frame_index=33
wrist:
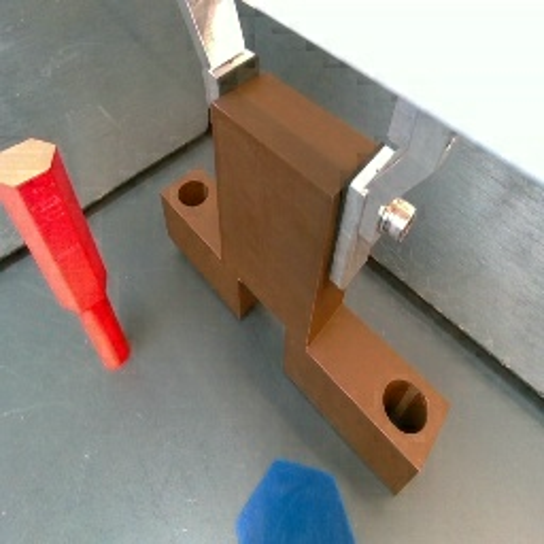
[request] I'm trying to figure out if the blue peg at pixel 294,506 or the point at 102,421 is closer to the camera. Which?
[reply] The blue peg at pixel 294,506.
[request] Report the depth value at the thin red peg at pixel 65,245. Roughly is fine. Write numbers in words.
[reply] Five inches.
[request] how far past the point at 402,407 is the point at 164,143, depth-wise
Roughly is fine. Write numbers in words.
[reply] Four inches.
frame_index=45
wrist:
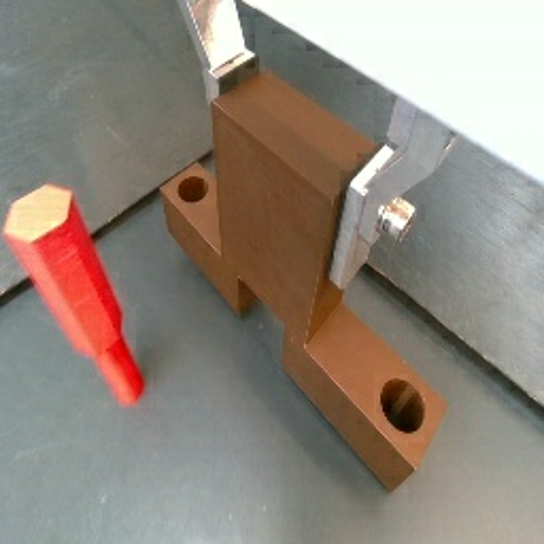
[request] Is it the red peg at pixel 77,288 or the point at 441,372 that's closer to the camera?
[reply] The red peg at pixel 77,288.
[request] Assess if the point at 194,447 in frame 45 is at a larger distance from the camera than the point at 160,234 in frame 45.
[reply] No.
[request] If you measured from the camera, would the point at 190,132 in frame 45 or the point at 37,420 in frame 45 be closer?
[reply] The point at 37,420 in frame 45.
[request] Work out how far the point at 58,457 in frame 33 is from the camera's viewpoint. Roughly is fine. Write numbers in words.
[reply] Six inches.
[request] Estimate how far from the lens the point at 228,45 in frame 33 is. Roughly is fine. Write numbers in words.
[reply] Six inches.
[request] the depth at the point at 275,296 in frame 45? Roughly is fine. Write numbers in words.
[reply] Seven inches.
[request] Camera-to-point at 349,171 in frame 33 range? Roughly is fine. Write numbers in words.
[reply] Five inches.
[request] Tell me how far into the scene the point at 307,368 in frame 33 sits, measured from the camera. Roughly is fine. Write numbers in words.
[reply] Seven inches.
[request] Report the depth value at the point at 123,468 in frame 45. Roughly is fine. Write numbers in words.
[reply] Seven inches.
